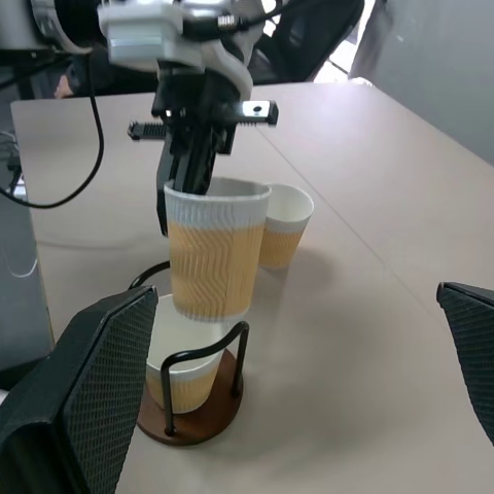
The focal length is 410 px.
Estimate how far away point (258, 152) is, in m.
0.698
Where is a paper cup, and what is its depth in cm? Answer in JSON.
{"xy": [216, 226], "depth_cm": 24.4}
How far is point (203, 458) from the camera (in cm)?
33.3
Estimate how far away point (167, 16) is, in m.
0.205
